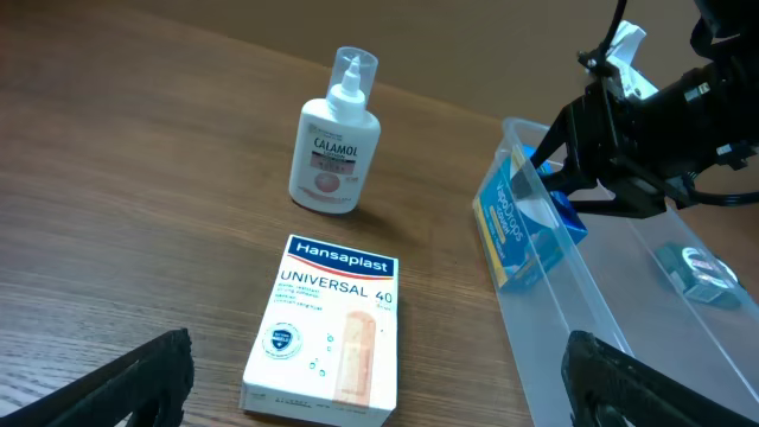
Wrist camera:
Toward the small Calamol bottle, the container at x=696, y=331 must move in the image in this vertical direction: up.
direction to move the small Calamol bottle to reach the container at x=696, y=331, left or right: right
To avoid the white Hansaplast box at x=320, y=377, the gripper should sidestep right.
